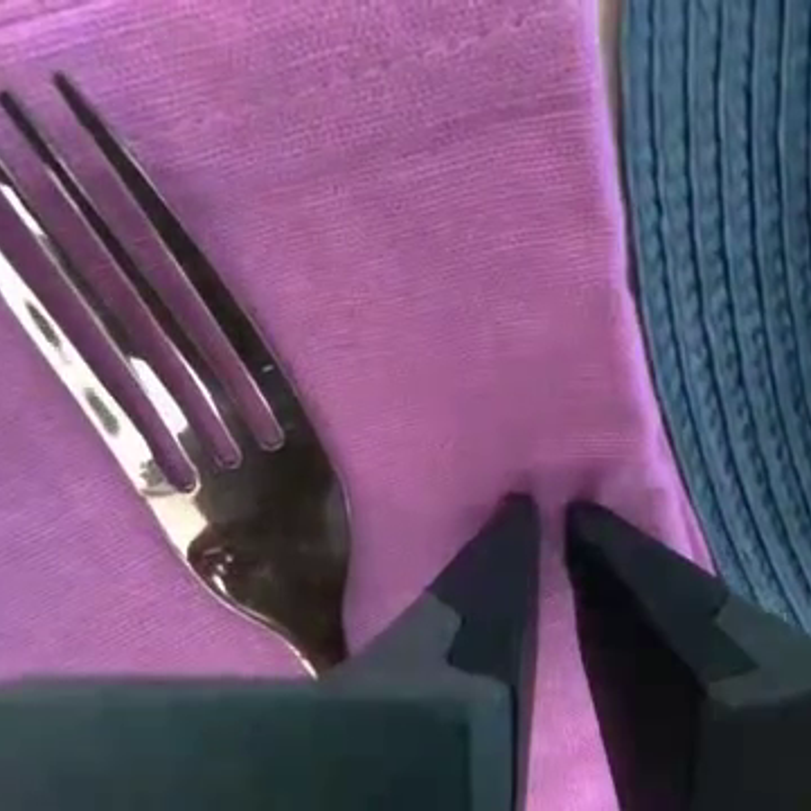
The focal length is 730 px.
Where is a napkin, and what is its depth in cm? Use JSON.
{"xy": [368, 138], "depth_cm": 8.7}
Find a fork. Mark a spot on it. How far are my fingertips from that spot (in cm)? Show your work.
Where the fingertips would meet: pixel (564, 539), depth: about 11.0 cm
Fork: pixel (253, 521), depth: about 9.8 cm
Ahead = object depth - fingertip depth = 9.8 - 11.0 = -1.2 cm
Right of the fingertips: about -4.3 cm
Down from the fingertips: about -0.4 cm
Distance = sqrt(ahead^2 + right^2 + down^2) = sqrt((-1.2)^2 + (-4.3)^2 + (-0.4)^2) = 4.5 cm
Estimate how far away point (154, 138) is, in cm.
8.4
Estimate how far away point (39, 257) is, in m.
0.086
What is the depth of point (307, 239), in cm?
9.1
